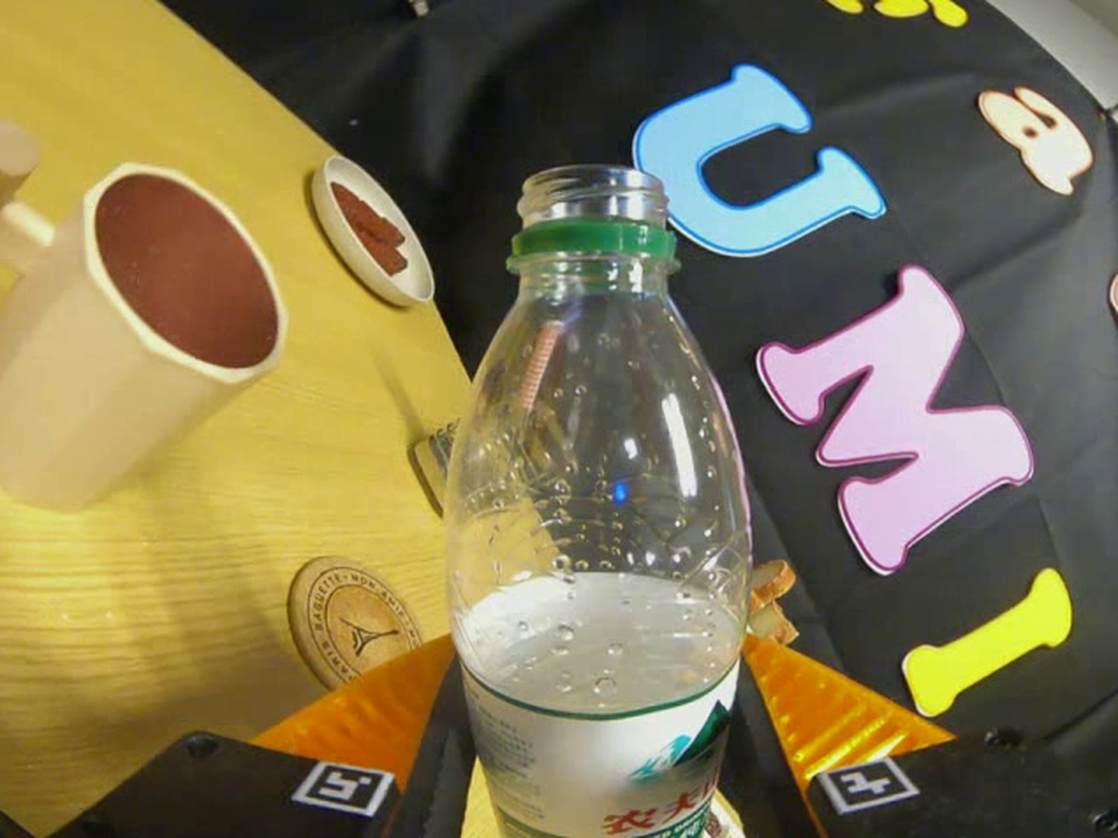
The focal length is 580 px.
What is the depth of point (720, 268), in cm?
70.9
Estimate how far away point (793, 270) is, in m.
0.698
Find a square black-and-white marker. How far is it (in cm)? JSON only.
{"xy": [342, 787], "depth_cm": 6.0}
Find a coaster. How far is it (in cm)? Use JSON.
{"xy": [349, 620], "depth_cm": 23.5}
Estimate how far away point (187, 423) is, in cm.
13.0
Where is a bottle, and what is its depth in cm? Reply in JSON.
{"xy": [601, 444], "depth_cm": 9.1}
